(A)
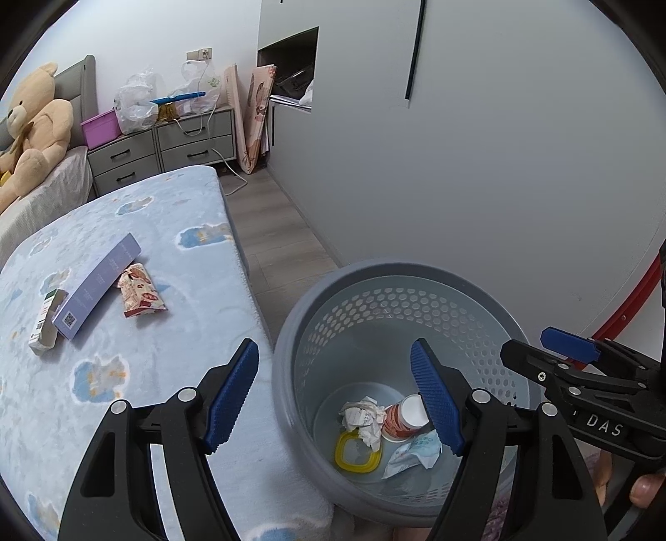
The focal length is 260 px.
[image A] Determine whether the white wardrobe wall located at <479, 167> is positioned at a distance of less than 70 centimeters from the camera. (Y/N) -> Y
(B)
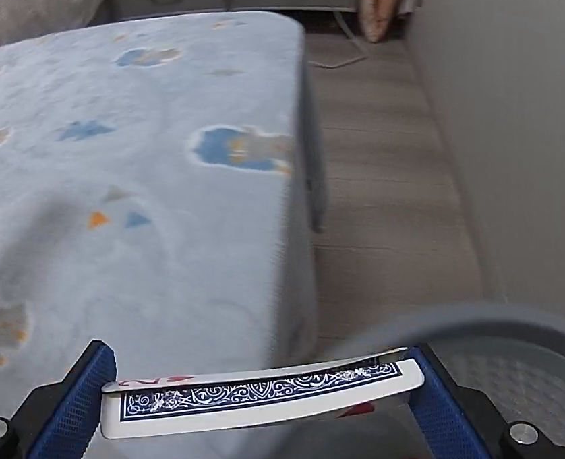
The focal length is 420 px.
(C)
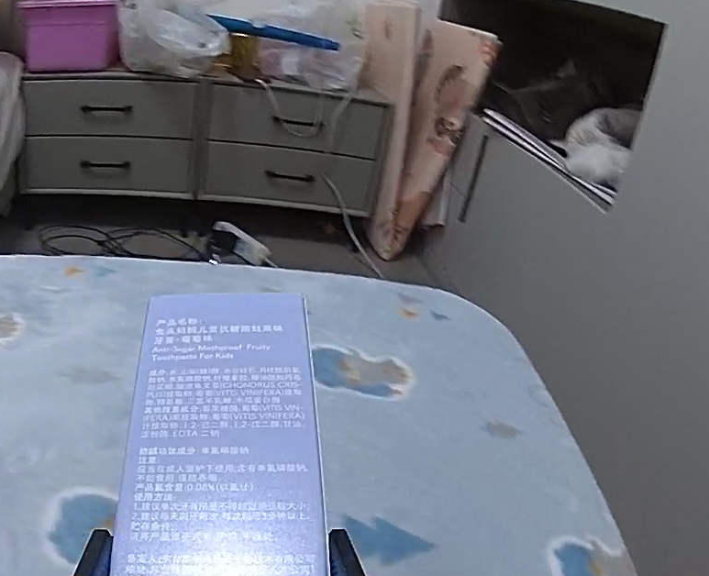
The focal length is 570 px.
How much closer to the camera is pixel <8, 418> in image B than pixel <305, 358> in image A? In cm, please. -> 7.0 centimeters
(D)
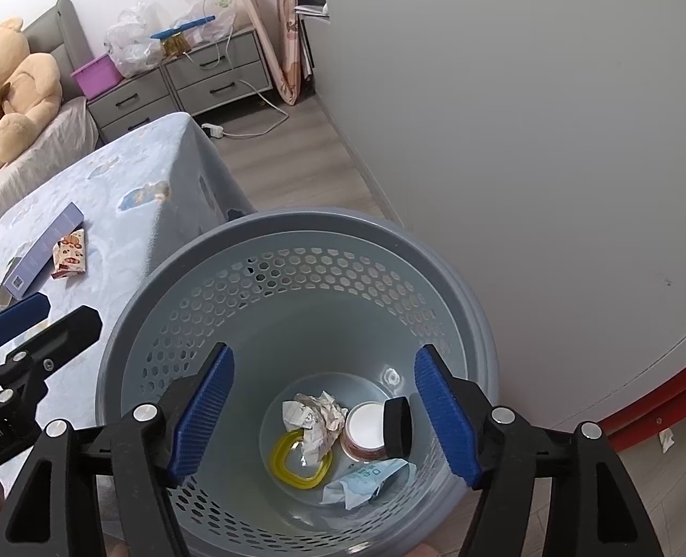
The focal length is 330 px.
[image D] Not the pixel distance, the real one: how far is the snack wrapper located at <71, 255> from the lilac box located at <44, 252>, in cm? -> 7.5 centimeters
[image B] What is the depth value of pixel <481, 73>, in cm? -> 76.7 centimeters
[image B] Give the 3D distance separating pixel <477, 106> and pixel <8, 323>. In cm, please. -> 89.8 centimeters
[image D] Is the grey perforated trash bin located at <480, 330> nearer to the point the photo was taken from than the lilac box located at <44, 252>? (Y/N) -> Y
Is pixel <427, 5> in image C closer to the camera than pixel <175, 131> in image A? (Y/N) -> N
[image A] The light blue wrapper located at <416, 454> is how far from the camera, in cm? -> 27.8 centimeters
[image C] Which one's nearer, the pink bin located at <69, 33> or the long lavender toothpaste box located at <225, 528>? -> the long lavender toothpaste box
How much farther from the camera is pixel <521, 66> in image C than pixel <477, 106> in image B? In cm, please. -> 57.3 centimeters
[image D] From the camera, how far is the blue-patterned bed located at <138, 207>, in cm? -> 34.0 centimeters
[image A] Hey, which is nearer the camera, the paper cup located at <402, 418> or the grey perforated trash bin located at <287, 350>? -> the grey perforated trash bin
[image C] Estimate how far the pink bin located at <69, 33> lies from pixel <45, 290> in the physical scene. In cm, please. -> 102.4 centimeters
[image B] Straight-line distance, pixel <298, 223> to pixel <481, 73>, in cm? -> 69.7 centimeters
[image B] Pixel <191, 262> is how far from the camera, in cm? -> 24.0 centimeters
